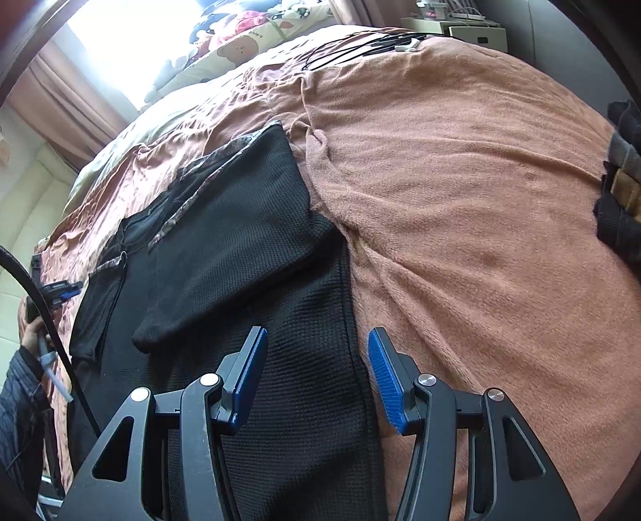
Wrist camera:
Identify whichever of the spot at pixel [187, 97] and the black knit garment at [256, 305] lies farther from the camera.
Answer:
The spot at pixel [187, 97], by depth.
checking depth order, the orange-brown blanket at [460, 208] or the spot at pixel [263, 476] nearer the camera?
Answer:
The spot at pixel [263, 476] is nearer the lens.
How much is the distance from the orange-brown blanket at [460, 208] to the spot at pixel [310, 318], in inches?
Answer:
Around 5.1 in.
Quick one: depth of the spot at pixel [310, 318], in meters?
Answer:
0.152 m, roughly.
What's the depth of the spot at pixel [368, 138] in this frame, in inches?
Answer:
Looks like 8.8 in.
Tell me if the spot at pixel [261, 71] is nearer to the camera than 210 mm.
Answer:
No.
